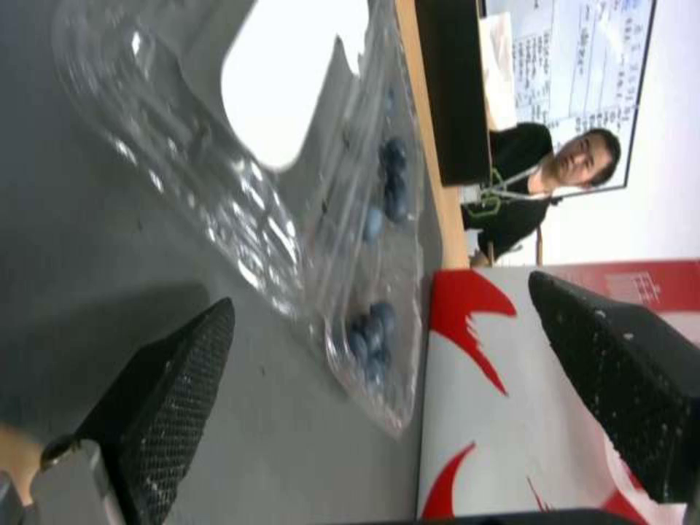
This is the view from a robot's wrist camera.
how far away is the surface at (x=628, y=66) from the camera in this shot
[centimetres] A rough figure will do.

211 cm

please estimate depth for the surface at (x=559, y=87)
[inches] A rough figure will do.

90 in

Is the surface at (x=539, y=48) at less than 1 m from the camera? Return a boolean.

False

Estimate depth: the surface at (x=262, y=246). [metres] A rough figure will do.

0.15 m

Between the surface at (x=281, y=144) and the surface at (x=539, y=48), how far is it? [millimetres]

2592 mm

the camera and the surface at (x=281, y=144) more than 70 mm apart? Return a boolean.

True

